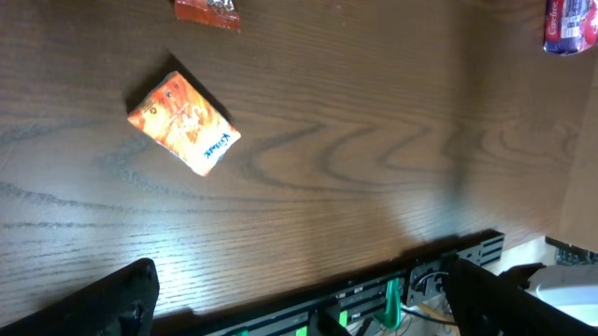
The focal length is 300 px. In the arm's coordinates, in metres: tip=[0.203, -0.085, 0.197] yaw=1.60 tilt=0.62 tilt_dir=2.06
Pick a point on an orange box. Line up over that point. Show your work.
Orange box: at (175, 116)
Going straight down, the gripper lands at: (171, 166)
Gap right in the picture ≈ 0.000 m
Gap up in the picture ≈ 0.046 m
Picture right, in the arm's axes = (cos(yaw), sin(yaw)) = (cos(1.60), sin(1.60)) = (-0.029, 1.000)
Picture up, in the arm's axes = (-sin(yaw), cos(yaw)) = (-1.000, -0.029)
Move = gap right × picture right + gap up × picture up = 0.000 × (-0.029, 1.000) + 0.046 × (-1.000, -0.029) = (-0.046, -0.001) m
Goal = tip + move = (0.203, -0.085) + (-0.046, -0.001) = (0.157, -0.086) m
Distance to move = √((-0.046)² + (-0.001)²) = 0.046 m
Lined up before moving (within 0.02 m)? 0.046 ≥ 0.02, so no
